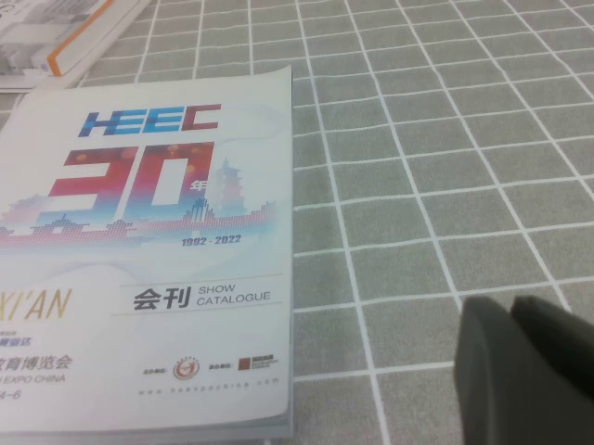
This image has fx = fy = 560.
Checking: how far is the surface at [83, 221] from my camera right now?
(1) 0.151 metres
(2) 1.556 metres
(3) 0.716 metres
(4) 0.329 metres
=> 4
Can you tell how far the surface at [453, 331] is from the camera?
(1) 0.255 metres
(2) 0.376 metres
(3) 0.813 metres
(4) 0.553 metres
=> 1
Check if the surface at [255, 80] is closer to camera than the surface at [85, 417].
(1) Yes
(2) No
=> 2
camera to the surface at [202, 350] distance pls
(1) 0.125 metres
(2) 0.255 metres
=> 2
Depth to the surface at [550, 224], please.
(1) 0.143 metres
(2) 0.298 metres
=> 2
